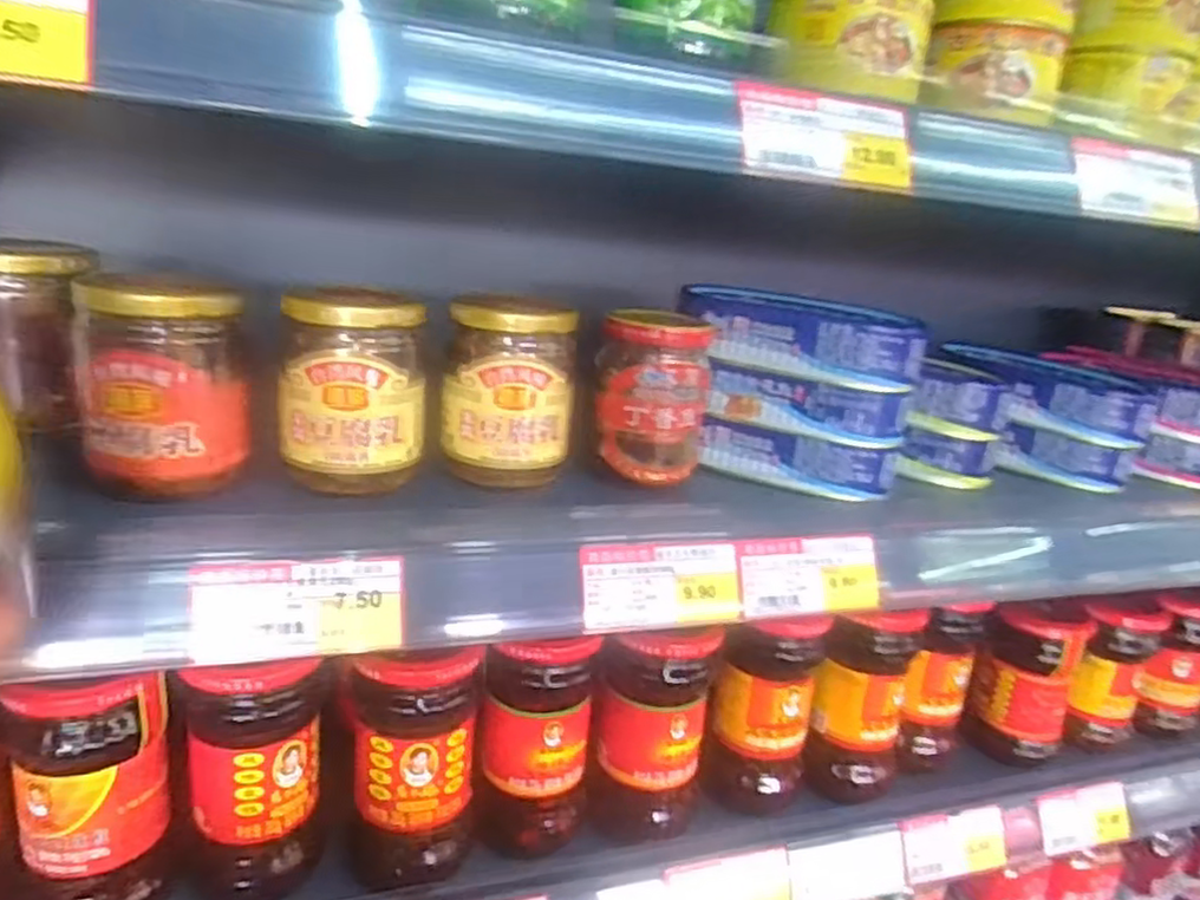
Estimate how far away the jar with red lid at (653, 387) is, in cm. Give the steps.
Edge pixels: (657, 310), (645, 485)
Actual size ≈ 9.5 cm
Apparent size = sqrt((657 - 645)^2 + (485 - 310)^2) = 175 px
Focal length ≈ 800 px
Distance from the camera = focal length * actual size / apparent size = 800 * 9.5 / 175 = 43.4 cm
